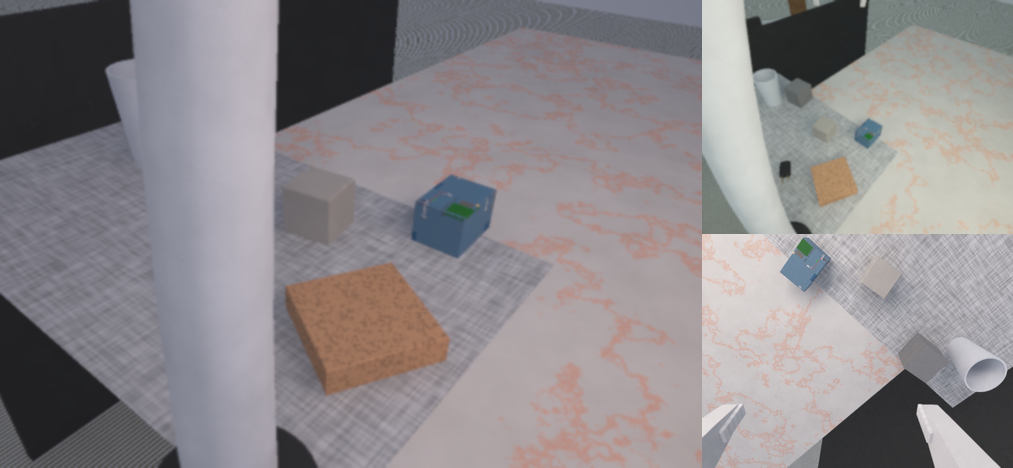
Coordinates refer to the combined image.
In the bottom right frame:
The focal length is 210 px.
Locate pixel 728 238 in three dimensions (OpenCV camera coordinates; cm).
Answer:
(-21.2, -18.5, 35.3)

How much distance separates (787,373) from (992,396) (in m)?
0.585

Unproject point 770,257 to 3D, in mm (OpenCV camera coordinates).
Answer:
(-148, -159, 367)

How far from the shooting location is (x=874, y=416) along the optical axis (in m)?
1.031

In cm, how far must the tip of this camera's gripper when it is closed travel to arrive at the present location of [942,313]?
38.6

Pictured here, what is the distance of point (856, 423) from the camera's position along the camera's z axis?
111.4 cm

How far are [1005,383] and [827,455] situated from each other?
0.901 m

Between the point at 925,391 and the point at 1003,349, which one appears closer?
the point at 1003,349

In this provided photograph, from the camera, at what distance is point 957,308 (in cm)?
41.1

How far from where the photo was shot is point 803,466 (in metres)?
1.563

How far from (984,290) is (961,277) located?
5.2cm

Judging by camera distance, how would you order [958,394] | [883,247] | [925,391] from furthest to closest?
[925,391], [958,394], [883,247]

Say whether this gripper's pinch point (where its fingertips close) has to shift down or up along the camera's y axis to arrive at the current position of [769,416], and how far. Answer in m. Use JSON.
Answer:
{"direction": "down", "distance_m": 0.136}

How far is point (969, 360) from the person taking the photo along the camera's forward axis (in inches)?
14.10

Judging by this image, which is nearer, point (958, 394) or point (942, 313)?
point (942, 313)

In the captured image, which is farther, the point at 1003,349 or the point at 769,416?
the point at 769,416

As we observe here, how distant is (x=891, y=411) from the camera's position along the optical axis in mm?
957

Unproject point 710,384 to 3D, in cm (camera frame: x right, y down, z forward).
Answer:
(-33.0, 7.5, 48.2)

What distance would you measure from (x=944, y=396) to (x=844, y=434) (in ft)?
2.498

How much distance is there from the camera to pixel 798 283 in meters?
0.346

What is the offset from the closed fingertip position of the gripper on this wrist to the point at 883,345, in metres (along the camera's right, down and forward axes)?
(0.063, -0.035, 0.360)

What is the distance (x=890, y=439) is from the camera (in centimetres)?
85.2

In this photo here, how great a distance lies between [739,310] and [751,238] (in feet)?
0.428

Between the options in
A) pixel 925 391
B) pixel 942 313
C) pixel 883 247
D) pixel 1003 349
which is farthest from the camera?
pixel 925 391

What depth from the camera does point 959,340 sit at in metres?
0.423

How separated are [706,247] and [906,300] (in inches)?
14.04
